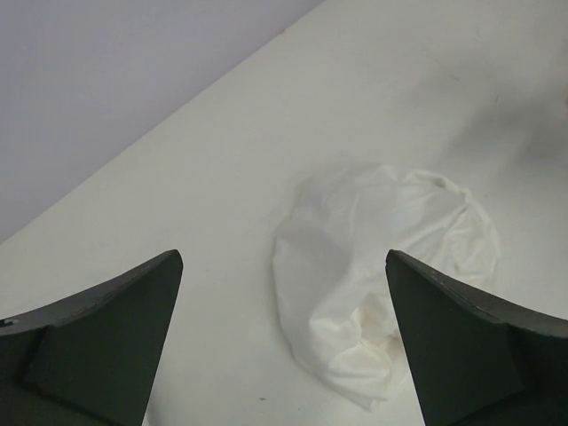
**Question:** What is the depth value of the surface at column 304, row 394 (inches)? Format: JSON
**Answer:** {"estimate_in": 15.5}

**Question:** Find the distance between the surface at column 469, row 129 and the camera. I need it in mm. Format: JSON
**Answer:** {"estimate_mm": 504}

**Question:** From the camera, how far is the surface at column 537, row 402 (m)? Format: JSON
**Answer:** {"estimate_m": 0.063}

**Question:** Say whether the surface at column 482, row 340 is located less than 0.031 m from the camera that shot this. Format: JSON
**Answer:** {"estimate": false}

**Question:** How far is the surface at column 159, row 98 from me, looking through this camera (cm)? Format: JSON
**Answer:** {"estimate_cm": 54.1}

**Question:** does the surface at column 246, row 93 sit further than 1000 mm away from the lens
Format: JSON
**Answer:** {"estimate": false}

